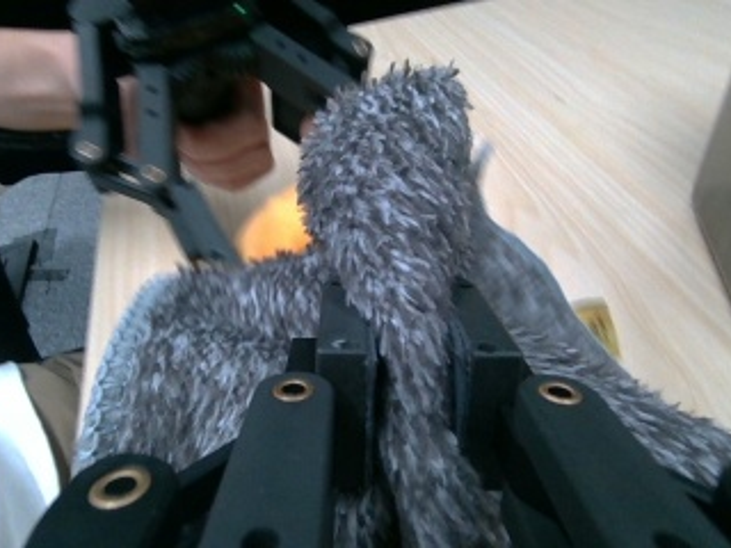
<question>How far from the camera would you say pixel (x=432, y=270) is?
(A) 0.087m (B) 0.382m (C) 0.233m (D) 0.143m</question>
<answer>(A)</answer>
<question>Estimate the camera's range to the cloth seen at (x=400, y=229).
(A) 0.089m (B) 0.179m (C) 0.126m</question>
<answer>(A)</answer>
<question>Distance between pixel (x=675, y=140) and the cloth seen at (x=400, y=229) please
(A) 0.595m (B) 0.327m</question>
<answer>(B)</answer>
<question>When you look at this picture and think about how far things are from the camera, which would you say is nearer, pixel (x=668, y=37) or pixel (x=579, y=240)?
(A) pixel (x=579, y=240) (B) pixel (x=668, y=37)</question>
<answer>(A)</answer>
